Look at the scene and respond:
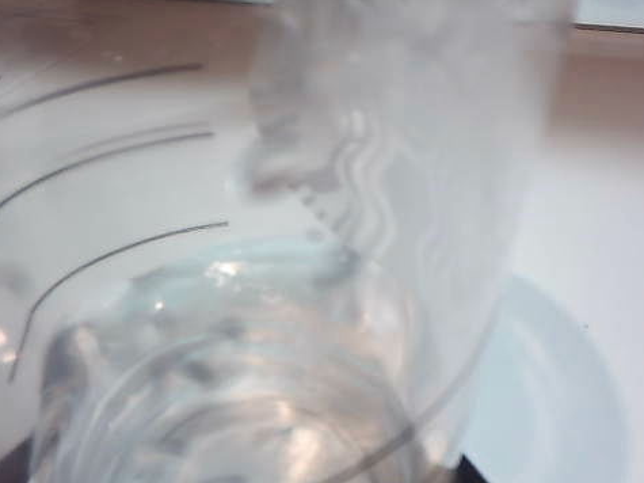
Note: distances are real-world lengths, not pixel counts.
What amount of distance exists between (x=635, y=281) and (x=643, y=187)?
0.154 ft

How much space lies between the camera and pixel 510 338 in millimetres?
165

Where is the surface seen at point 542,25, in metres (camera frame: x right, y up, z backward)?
(0.119, 0.116, -0.331)

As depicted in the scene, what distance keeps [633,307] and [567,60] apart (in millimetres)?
156

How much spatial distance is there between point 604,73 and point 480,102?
5.3 cm

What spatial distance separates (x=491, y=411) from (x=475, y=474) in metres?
0.064

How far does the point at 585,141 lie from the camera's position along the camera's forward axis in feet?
0.761

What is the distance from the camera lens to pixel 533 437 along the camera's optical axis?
0.143 meters

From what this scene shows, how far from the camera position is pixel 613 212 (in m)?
0.200

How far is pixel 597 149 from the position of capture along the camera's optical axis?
22.7 cm

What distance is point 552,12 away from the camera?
1.093 ft

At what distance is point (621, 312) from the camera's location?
169 mm

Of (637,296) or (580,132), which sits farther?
(580,132)

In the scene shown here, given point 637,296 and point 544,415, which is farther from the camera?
point 637,296

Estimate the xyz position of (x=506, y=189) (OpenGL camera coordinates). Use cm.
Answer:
(6.9, 2.0, -23.4)

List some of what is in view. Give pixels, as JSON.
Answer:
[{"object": "cup", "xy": [309, 254]}]

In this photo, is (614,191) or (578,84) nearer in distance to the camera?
(614,191)

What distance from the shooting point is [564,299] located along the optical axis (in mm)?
174
